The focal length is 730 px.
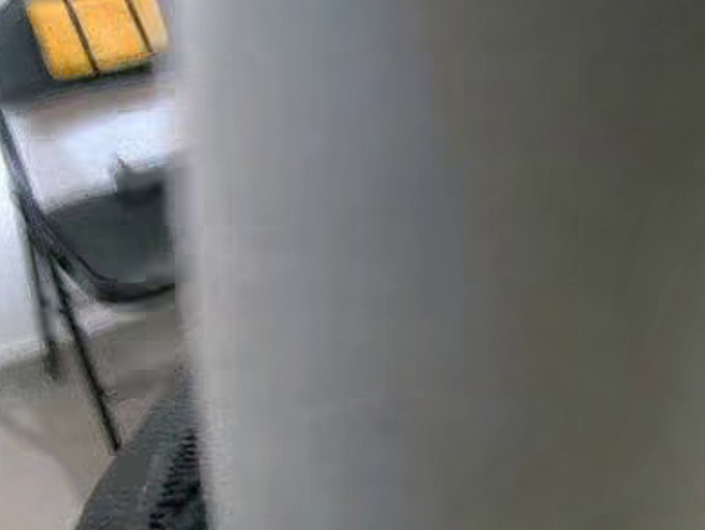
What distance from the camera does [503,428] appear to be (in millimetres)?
53

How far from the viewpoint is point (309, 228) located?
0.050 meters

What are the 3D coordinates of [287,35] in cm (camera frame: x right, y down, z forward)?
(-0.4, -1.4, 4.5)

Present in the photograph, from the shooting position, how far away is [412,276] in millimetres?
49

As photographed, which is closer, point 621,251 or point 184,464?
point 621,251

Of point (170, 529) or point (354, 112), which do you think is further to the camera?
point (170, 529)

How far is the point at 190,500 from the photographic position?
0.220ft

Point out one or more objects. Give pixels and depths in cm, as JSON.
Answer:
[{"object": "leg", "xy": [529, 237], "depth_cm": 4.7}]

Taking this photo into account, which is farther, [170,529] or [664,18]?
[170,529]

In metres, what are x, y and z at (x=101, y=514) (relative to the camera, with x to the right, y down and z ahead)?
(-0.023, 0.023, 0.068)

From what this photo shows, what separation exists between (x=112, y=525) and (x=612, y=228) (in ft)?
0.165

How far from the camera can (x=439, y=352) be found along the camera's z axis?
5.1cm

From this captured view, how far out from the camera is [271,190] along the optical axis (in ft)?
0.165

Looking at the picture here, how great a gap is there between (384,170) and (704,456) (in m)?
0.032

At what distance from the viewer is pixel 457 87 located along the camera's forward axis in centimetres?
4.4

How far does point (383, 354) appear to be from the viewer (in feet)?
0.171
